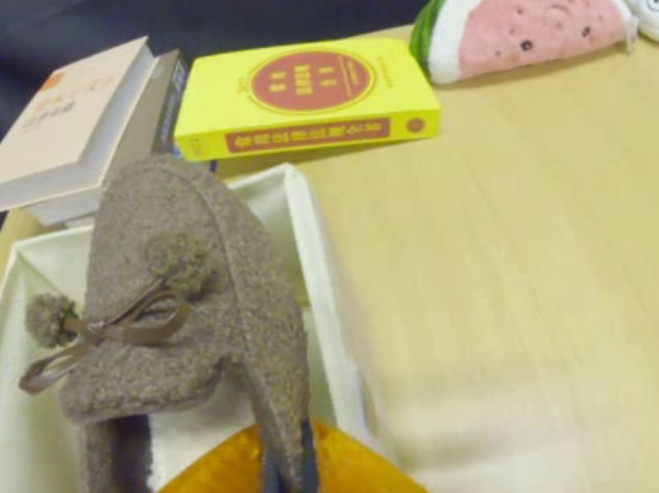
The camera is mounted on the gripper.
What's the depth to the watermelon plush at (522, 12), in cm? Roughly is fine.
The watermelon plush at (522, 12) sits about 44 cm away.

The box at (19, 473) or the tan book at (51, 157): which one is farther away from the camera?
Farther: the tan book

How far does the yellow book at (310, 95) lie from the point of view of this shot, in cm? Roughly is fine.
Roughly 47 cm.

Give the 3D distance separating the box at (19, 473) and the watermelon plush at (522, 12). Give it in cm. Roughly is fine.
They're about 63 cm apart.

